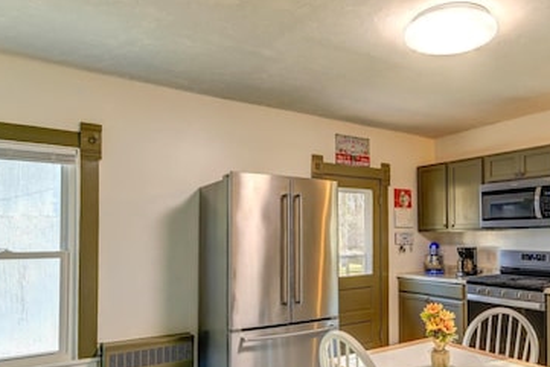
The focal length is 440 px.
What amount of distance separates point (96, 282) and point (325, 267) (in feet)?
5.45

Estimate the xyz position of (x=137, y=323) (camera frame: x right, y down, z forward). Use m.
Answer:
(-1.00, 1.06, 3.44)

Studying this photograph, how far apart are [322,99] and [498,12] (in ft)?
5.89

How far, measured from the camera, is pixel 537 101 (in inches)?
143

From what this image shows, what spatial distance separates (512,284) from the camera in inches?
139

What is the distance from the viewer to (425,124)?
178 inches

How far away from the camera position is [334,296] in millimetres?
3538

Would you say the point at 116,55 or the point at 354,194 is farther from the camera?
the point at 354,194

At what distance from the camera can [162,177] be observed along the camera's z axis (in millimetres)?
3634

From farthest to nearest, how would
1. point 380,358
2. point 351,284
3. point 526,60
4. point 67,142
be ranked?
point 351,284 → point 67,142 → point 526,60 → point 380,358

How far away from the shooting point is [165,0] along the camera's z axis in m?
2.38

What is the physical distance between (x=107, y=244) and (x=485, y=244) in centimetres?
358

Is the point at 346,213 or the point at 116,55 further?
the point at 346,213

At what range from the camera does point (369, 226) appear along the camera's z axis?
4625 millimetres

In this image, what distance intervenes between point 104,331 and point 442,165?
356 cm

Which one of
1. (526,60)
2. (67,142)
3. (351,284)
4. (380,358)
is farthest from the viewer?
(351,284)

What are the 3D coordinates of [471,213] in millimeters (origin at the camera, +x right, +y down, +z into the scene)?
(2027, 310, 4270)

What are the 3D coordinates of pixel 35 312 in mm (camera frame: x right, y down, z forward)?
(-1586, 895, 3228)

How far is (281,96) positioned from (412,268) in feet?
8.19

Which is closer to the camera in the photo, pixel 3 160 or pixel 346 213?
pixel 3 160

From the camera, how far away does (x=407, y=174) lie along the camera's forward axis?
495 cm

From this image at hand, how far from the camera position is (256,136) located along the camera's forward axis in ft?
13.3

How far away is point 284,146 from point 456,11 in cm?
228
